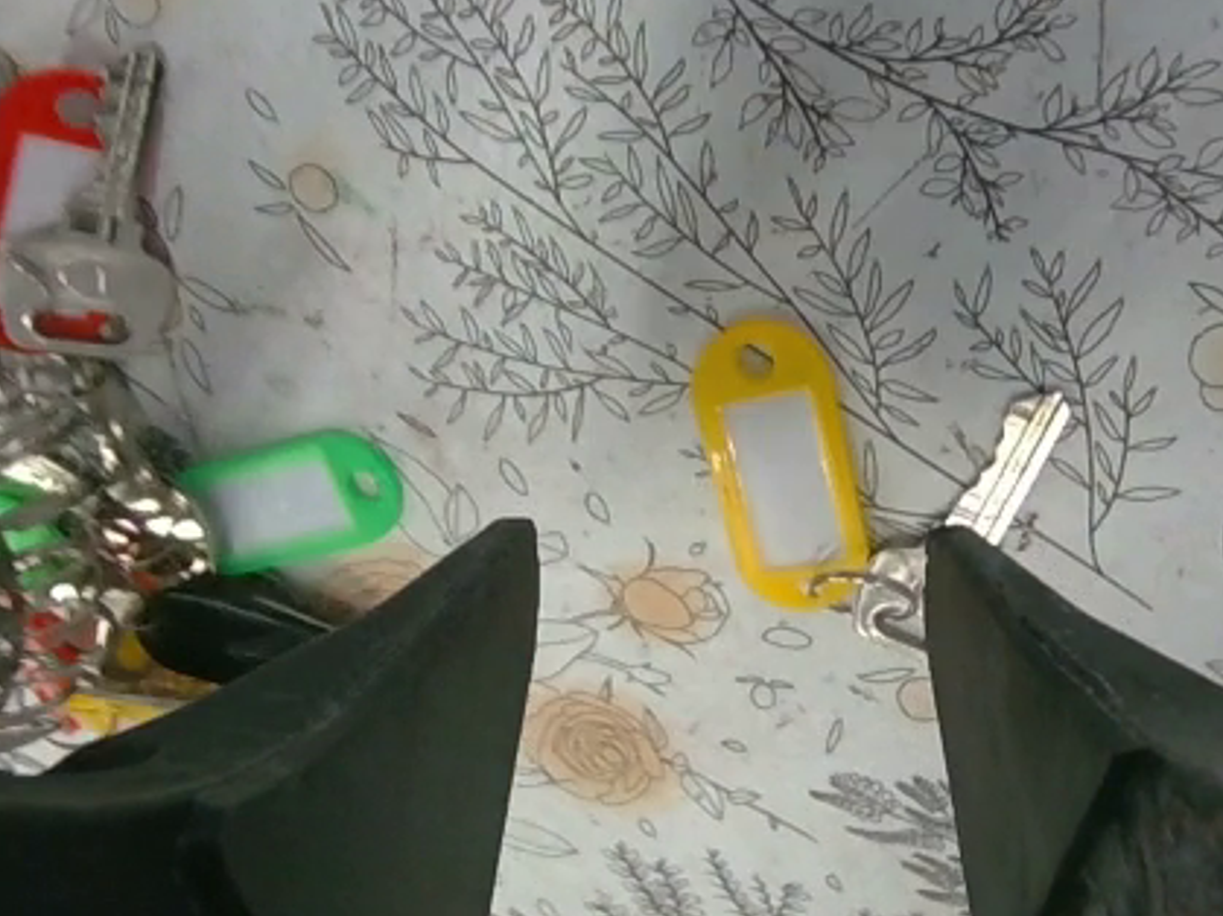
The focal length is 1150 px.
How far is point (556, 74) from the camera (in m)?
0.17
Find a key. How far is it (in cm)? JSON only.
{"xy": [888, 596], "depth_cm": 18.9}
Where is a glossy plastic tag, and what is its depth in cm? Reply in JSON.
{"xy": [772, 433], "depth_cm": 18.1}
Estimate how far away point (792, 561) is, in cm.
19.0
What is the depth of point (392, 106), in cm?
17.2
